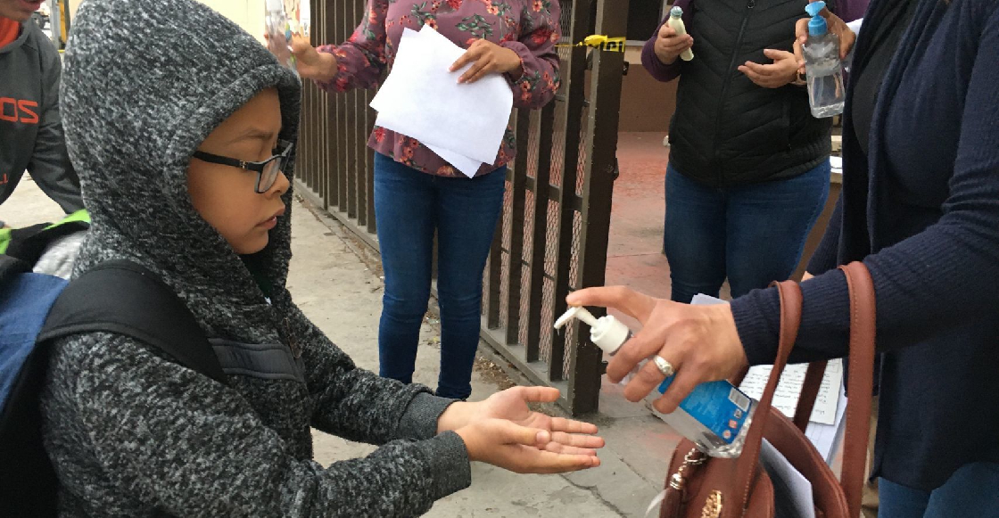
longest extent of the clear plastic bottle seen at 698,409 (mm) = 201
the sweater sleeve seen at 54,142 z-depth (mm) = 1951
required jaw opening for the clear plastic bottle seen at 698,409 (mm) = 56
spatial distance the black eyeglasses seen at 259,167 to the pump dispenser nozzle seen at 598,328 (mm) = 367
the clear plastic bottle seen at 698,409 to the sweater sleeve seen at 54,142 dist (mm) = 1293
